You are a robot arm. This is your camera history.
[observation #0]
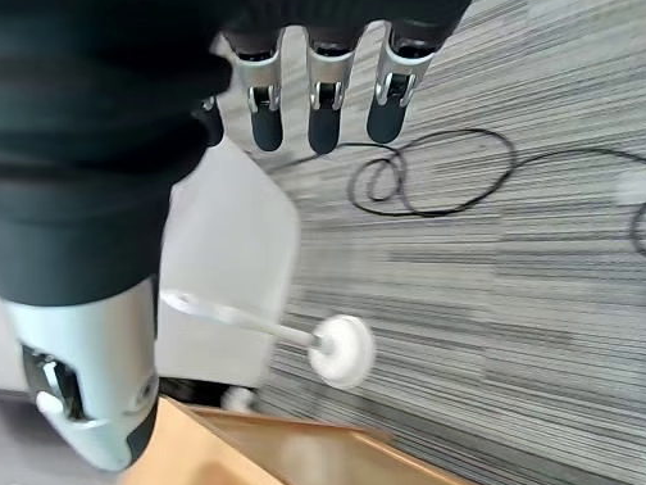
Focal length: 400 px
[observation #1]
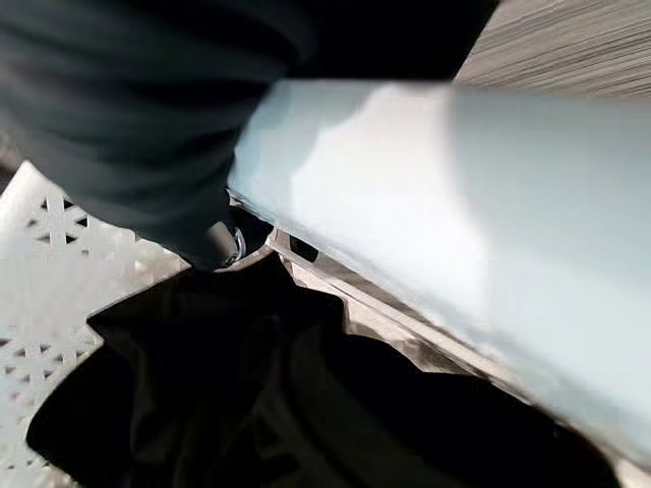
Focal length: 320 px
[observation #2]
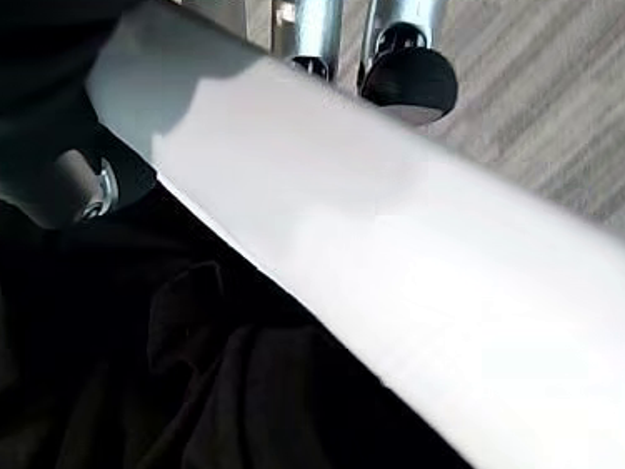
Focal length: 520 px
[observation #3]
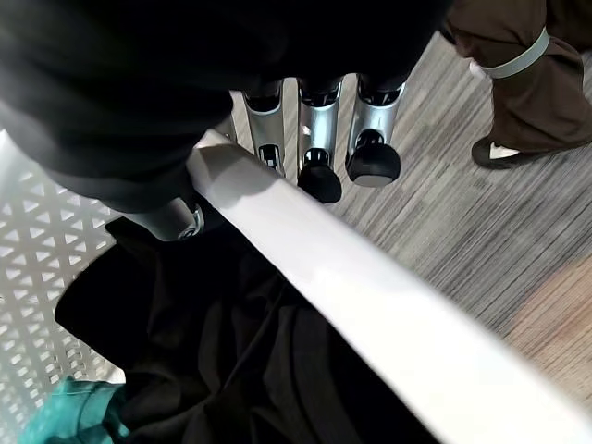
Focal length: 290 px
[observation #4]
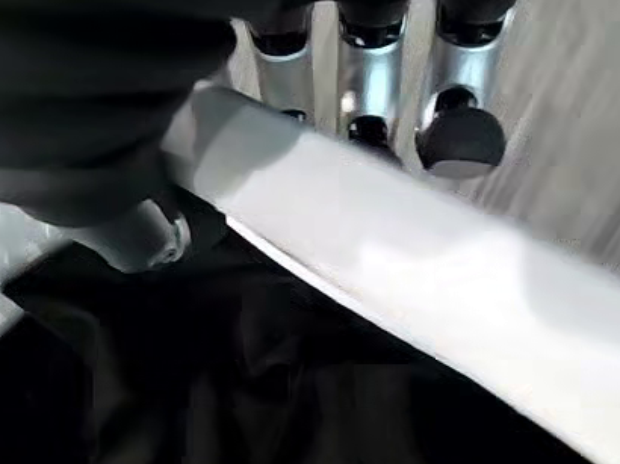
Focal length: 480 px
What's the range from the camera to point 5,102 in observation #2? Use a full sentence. The camera depth at point 5,102 in observation #2 is 6.0 cm.
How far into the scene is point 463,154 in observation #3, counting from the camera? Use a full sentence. Measured from the camera, point 463,154 in observation #3 is 73.1 cm away.
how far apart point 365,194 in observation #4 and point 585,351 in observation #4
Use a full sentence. The straight-line distance between point 365,194 in observation #4 and point 585,351 in observation #4 is 4.0 cm.
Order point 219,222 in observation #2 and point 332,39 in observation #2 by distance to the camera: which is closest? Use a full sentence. Of point 219,222 in observation #2 and point 332,39 in observation #2, the one in front from the camera's view is point 219,222 in observation #2.
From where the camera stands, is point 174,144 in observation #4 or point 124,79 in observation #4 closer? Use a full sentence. Comparing point 174,144 in observation #4 and point 124,79 in observation #4, the smaller distance from the camera belongs to point 124,79 in observation #4.
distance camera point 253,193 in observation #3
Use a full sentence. Point 253,193 in observation #3 is at a depth of 9.0 cm.
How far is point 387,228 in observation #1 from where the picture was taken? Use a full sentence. The depth of point 387,228 in observation #1 is 7.4 cm.
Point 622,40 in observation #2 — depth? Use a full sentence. The estimated depth of point 622,40 in observation #2 from the camera is 68.9 cm.
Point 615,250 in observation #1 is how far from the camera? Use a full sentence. From where the picture was taken, point 615,250 in observation #1 is about 4.8 cm away.
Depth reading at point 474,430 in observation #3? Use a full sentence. Point 474,430 in observation #3 is at a depth of 5.7 cm.
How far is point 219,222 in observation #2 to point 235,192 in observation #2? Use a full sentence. The segment joining point 219,222 in observation #2 and point 235,192 in observation #2 has a length of 0.6 cm.
